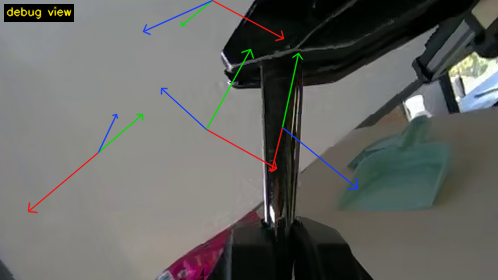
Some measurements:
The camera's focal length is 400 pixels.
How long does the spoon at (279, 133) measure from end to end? Approximately 0.041 m.
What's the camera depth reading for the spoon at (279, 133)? Close to 0.092 m.
